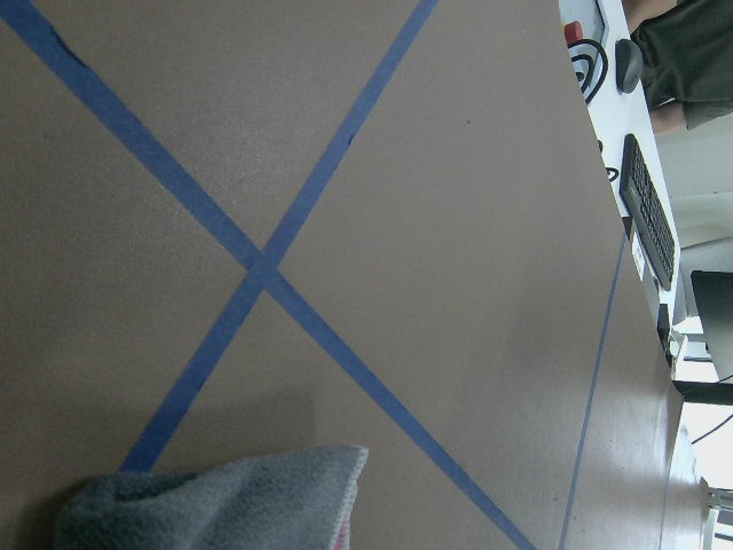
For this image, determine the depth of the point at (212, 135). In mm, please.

197mm

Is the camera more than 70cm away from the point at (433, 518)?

no

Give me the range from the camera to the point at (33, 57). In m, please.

0.151m

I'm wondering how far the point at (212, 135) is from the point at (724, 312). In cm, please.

93.8cm

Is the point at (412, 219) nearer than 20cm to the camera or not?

no

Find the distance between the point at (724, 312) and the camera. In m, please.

0.870m

